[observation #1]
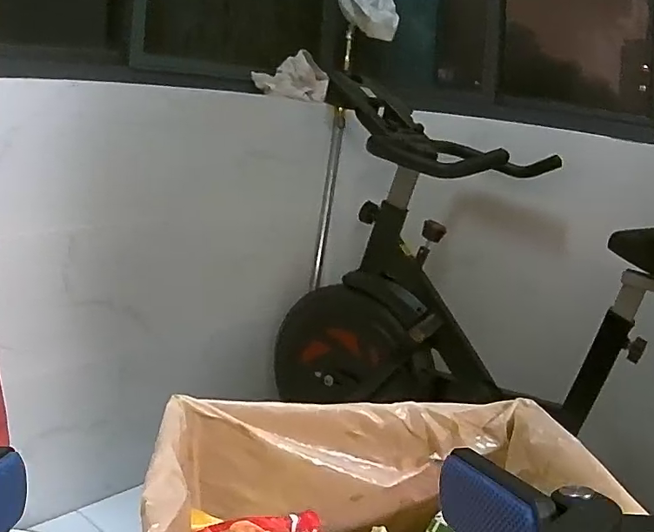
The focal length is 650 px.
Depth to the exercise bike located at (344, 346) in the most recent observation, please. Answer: around 158 cm
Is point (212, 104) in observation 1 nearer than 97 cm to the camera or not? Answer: nope
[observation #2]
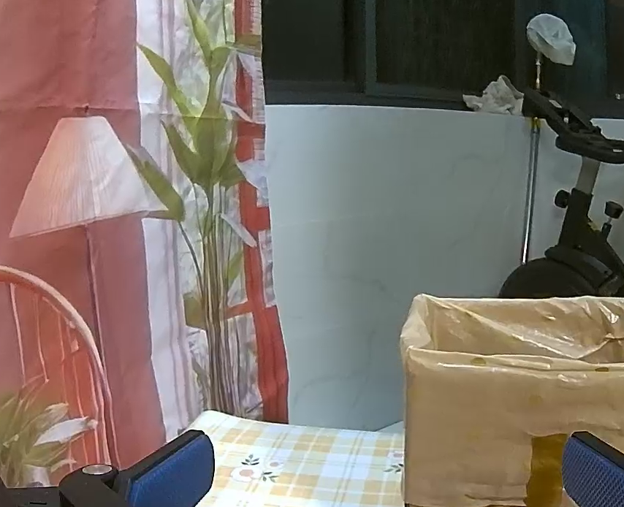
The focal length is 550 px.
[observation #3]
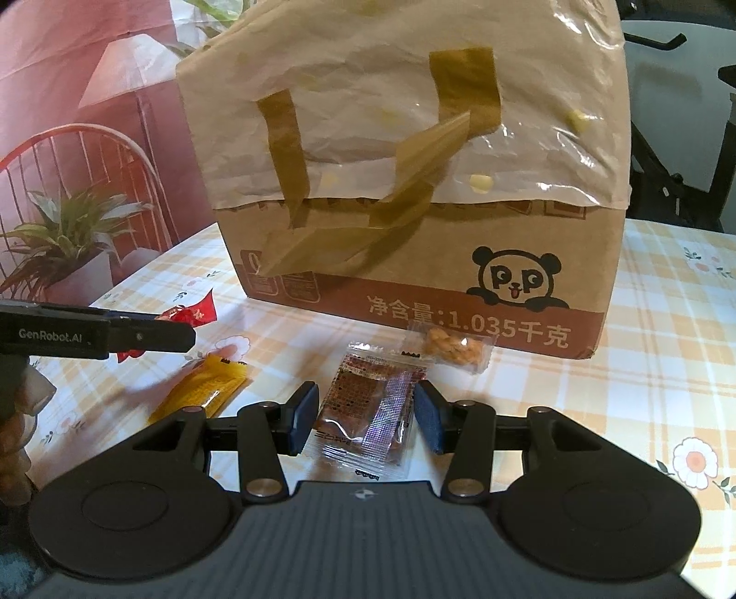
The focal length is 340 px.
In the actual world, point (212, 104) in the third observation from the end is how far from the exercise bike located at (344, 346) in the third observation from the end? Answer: around 66 cm
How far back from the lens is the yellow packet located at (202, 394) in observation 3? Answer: around 19 cm
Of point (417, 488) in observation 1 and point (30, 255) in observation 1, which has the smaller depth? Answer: point (417, 488) in observation 1
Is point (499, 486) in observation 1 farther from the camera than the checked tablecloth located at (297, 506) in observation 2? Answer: nope
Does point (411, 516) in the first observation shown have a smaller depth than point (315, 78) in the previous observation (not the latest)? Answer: yep
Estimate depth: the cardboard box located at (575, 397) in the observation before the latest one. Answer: around 34 cm
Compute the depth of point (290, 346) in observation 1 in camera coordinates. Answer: around 170 cm
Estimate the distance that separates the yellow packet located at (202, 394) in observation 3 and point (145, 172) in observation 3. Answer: around 51 cm
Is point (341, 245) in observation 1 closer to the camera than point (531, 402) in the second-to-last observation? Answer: nope
